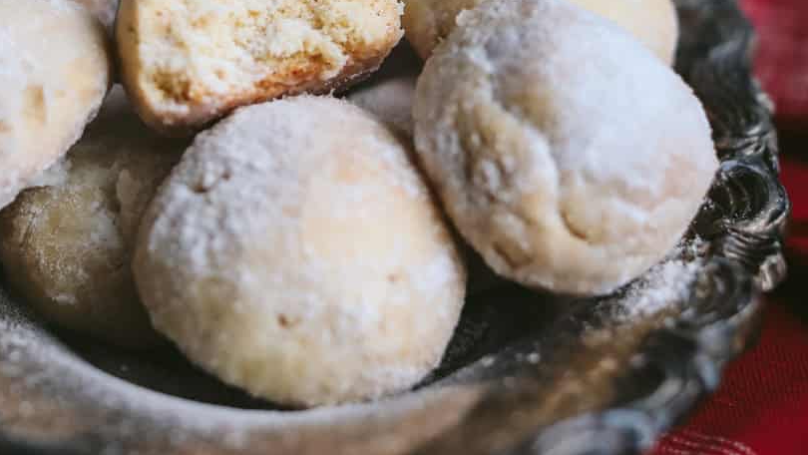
Find the true width of the snowball cookie @ x=299, y=256. Answer: Approx. 41 millimeters
Give me the range from the camera to the snowball cookie @ x=299, y=256. Answer: Approx. 313 millimeters
